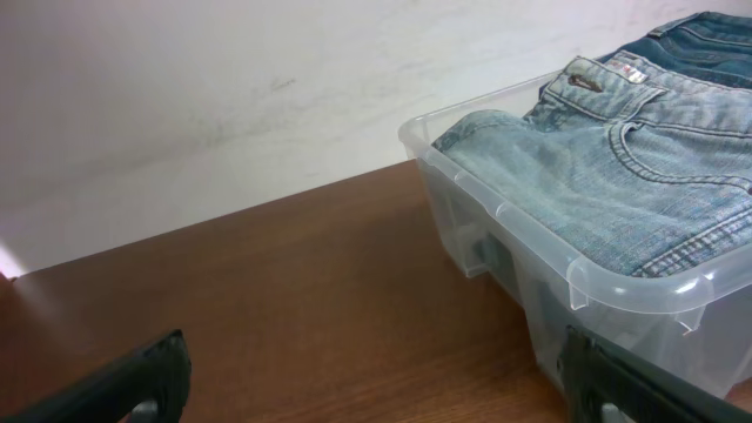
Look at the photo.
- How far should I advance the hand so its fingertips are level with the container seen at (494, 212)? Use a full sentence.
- In the pointing direction, the distance still to close between the jaws and the container seen at (494, 212) is 123 millimetres.
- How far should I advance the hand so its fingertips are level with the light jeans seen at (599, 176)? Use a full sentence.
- In the pointing direction, the distance still to close between the jaws and the light jeans seen at (599, 176) is 159 millimetres.
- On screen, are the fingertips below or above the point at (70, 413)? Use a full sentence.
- In the image, the fingertips are above the point at (70, 413).
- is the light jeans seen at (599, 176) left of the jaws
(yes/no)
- No
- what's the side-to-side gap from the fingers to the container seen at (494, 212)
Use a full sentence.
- Seen from the wrist camera, the container seen at (494, 212) is offset from the fingertips by 67 millimetres right.
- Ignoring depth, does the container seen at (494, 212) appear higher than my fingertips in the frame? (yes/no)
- Yes.
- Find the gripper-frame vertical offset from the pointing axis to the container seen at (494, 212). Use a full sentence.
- In gripper coordinates, the vertical correction needed to align with the container seen at (494, 212) is 22 millimetres down.
